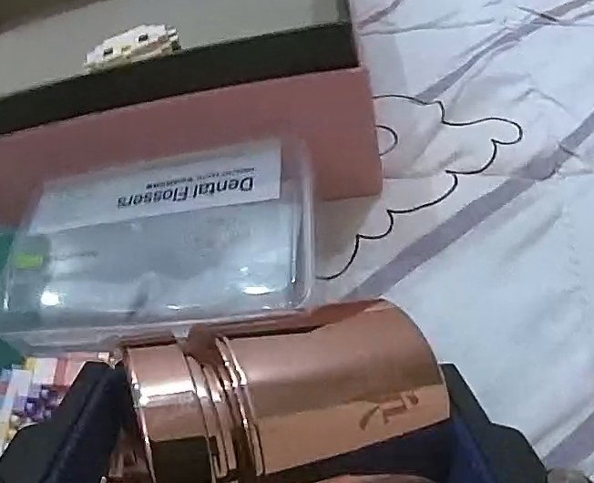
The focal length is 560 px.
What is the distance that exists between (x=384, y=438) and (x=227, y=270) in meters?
0.06

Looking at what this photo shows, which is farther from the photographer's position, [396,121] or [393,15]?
[393,15]

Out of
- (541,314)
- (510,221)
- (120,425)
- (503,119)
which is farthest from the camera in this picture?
(503,119)

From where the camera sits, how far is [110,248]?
0.14 metres

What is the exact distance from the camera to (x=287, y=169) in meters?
0.14

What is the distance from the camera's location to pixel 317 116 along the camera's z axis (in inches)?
6.06

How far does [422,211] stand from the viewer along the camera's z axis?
6.53 inches

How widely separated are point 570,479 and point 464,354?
59 mm

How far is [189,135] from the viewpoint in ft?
0.52

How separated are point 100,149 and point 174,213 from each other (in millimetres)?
39

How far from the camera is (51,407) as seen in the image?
12.2 centimetres

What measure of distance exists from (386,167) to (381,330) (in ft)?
0.29

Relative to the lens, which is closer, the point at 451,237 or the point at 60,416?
the point at 60,416

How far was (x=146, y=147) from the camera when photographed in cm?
16.0

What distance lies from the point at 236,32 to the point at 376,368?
209 millimetres

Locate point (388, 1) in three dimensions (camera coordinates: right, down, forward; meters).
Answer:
(0.046, -0.117, 0.256)

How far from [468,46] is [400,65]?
1.24 inches

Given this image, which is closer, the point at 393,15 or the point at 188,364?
the point at 188,364

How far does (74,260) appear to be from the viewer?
141 mm

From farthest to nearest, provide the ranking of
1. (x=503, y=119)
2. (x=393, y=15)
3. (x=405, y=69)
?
(x=393, y=15) > (x=405, y=69) > (x=503, y=119)

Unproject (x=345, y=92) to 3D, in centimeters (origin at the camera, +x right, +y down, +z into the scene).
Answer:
(1.3, -4.0, 14.8)

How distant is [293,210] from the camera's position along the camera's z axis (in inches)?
5.41

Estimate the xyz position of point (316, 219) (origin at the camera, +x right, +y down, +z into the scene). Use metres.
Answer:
(0.006, -0.007, 0.172)
